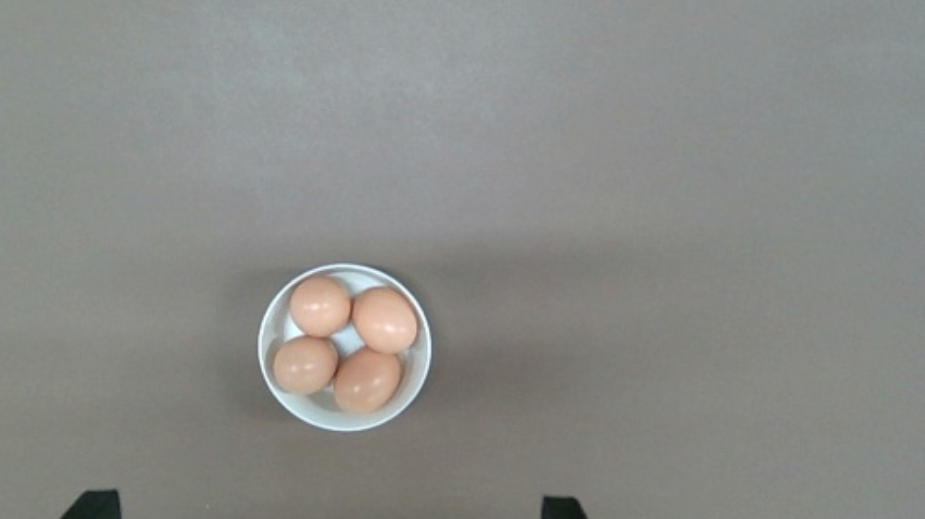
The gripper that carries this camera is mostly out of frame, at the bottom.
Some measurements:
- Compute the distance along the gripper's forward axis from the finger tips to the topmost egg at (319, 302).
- 0.319 metres
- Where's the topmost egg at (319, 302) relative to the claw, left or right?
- left
